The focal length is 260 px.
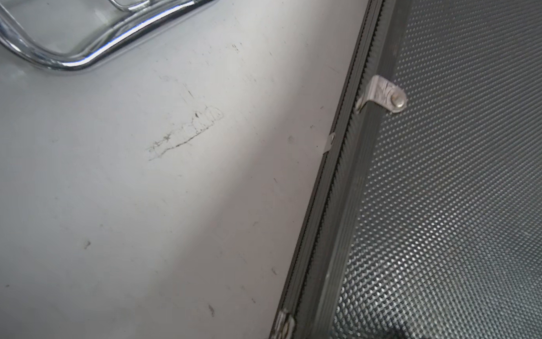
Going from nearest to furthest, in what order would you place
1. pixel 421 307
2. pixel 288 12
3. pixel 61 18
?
pixel 421 307
pixel 61 18
pixel 288 12

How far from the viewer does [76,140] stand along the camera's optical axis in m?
0.131

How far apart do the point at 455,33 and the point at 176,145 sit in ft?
0.461

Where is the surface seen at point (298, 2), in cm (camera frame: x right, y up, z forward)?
(1.9, 9.5, 16.6)

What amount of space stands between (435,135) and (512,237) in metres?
0.057

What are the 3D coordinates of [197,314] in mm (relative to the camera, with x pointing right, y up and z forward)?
(-32, -61, 123)

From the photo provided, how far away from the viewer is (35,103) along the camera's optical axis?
13.0 centimetres

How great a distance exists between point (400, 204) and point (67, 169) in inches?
5.43

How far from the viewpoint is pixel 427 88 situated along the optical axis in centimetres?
10.4

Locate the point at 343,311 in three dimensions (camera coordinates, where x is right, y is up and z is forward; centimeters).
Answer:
(2.6, -4.7, 8.7)

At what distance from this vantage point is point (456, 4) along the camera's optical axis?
115 millimetres

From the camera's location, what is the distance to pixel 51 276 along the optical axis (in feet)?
0.392

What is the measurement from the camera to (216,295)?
0.126 meters

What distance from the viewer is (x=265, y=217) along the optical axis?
5.38 inches

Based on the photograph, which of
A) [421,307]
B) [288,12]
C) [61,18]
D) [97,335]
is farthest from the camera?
[288,12]

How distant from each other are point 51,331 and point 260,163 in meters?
0.103

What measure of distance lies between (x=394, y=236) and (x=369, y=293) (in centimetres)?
2.2

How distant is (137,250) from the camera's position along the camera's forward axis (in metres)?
0.126

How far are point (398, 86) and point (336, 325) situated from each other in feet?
0.283

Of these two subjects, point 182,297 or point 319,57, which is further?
point 319,57

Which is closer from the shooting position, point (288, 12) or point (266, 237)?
point (266, 237)

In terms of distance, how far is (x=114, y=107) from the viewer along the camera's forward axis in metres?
0.136

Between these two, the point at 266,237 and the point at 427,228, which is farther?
the point at 266,237
